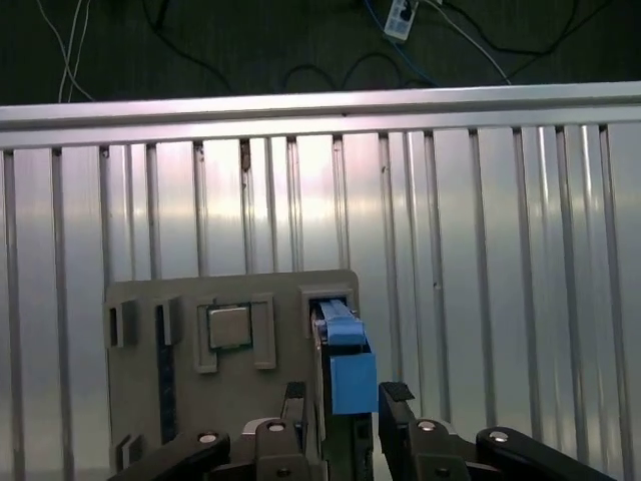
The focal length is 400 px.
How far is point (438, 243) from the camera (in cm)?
34.5
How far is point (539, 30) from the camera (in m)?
1.205
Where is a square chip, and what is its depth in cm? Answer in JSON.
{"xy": [228, 327], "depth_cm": 31.7}
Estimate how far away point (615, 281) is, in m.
0.347
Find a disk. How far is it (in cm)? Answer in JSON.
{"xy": [346, 367], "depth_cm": 17.8}
